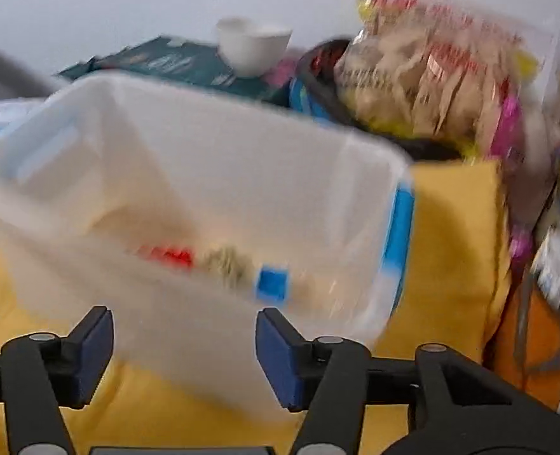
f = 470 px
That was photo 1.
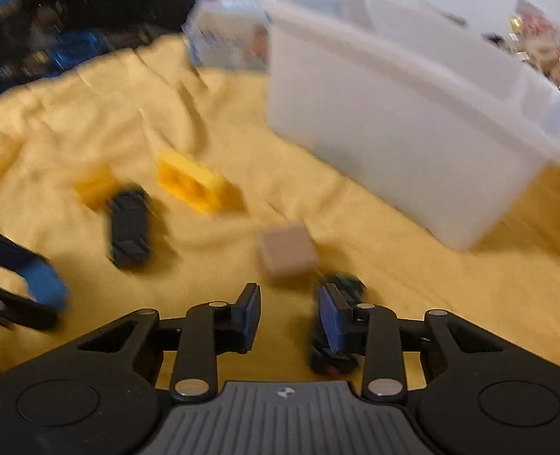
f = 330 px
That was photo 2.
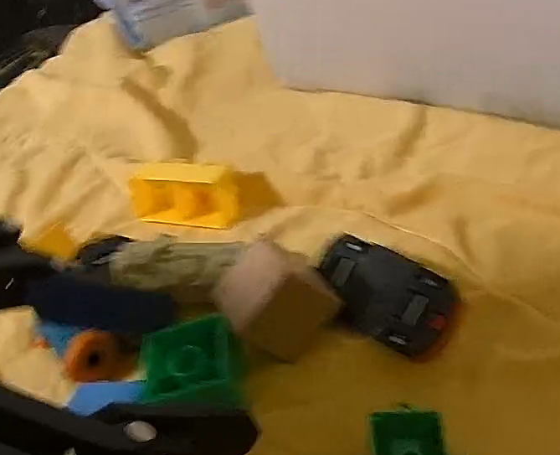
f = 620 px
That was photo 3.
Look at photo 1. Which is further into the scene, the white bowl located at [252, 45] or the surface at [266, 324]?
The white bowl located at [252, 45] is the farther one.
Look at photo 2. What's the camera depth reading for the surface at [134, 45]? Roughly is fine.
The depth is 77 cm.
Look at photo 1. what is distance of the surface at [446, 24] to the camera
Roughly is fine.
Close to 51 cm.
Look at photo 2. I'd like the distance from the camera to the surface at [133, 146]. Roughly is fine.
Somewhere near 27 cm.
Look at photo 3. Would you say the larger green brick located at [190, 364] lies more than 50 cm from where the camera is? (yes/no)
No.
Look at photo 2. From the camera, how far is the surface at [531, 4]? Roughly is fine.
39 cm.
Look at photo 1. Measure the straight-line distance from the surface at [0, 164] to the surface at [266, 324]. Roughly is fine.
I get 24 cm.
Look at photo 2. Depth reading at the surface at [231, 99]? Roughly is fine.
Maybe 35 cm.
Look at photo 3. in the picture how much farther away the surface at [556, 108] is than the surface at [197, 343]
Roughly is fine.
Depth difference is 7 cm.
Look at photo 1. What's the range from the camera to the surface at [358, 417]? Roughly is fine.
7 cm.
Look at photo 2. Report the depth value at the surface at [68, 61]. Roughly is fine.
Its depth is about 66 cm.
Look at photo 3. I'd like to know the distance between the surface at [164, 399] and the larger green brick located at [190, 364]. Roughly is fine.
Best guess: 2 cm.
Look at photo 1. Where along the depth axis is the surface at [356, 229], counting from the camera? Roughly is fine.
The depth is 37 cm.
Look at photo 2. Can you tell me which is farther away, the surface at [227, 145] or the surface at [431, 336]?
The surface at [227, 145] is more distant.
